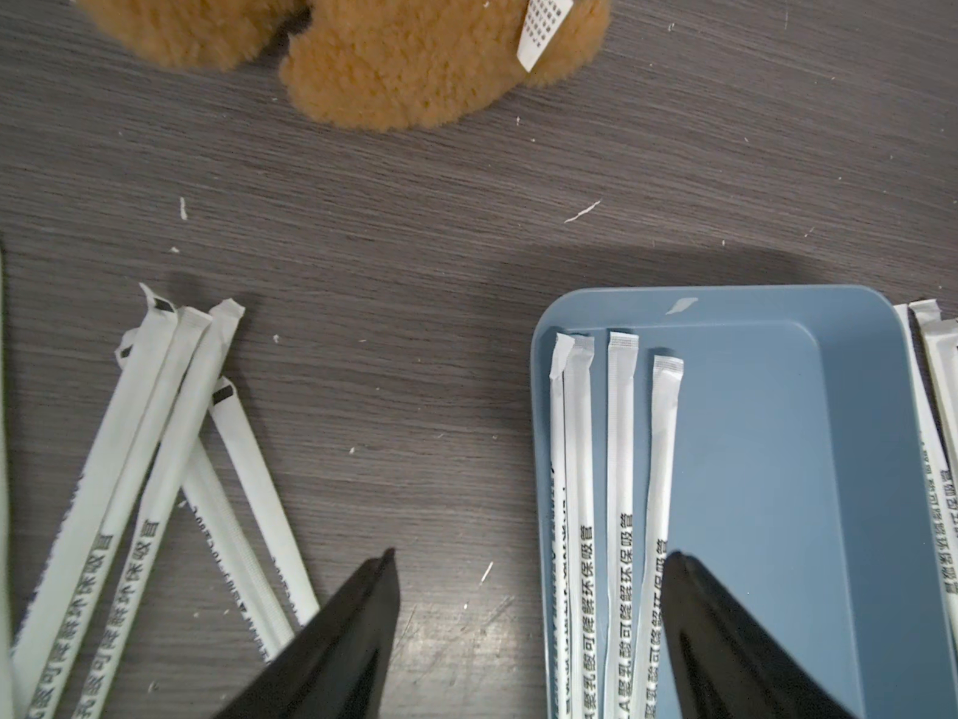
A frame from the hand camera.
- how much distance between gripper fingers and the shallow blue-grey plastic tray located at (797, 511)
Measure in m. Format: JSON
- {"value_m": 0.193}
